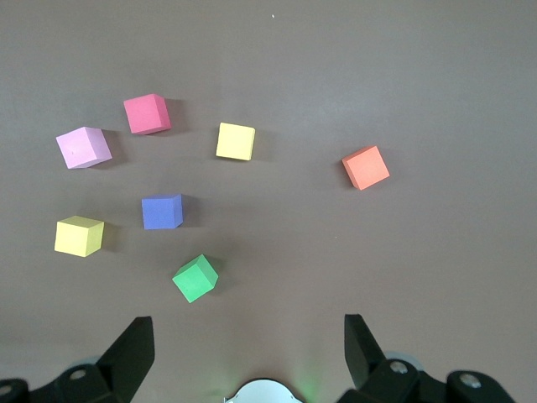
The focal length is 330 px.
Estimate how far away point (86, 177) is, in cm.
66.9
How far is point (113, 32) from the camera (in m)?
0.622
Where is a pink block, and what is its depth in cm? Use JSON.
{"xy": [148, 117], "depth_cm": 59.0}
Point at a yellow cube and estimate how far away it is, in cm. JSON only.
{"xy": [79, 234], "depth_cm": 62.4}
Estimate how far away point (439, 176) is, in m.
0.654
